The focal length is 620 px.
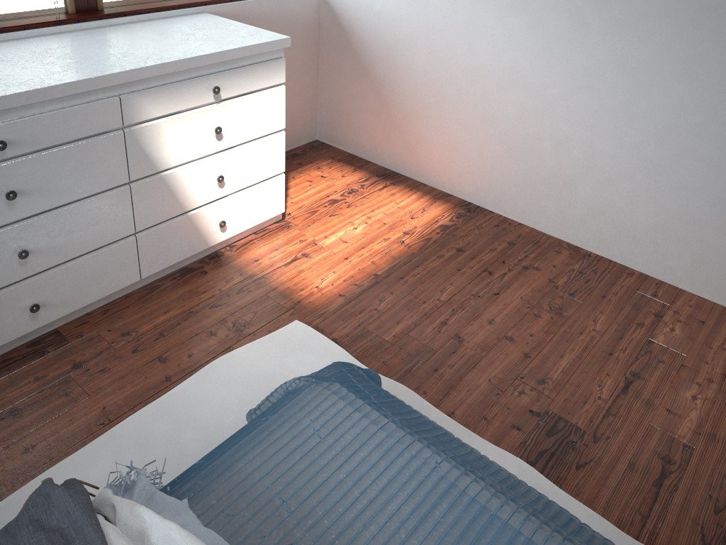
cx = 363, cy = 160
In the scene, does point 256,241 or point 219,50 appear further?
point 256,241

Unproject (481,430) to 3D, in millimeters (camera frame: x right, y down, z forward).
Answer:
(362, 823, 1885)

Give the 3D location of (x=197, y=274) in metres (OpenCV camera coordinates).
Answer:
(-0.67, 0.46, 2.52)

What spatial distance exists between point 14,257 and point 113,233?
0.33 m

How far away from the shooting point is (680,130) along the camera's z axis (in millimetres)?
2435

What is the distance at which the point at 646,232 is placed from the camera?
2.64 metres

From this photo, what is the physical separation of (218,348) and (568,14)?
6.27 feet

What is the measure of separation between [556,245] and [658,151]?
64 cm

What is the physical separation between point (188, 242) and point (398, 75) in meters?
1.42

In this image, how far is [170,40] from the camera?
2419 millimetres

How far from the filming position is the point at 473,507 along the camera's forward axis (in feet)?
4.34

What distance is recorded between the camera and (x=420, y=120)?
3262 millimetres

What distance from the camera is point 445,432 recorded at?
63.0 inches

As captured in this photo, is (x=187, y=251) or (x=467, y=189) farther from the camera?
(x=467, y=189)

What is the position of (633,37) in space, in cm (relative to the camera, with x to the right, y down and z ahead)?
(107, -49, 245)

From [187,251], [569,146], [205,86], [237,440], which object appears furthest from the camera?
[569,146]

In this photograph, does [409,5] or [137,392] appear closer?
[137,392]

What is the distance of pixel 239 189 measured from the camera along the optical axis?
8.59 ft

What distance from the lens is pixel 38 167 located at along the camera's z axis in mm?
1918

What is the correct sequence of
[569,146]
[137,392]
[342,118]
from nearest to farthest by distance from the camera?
[137,392] < [569,146] < [342,118]

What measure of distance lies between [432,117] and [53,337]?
1971mm

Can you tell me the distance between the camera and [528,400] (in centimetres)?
200

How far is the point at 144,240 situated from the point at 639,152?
2.01m
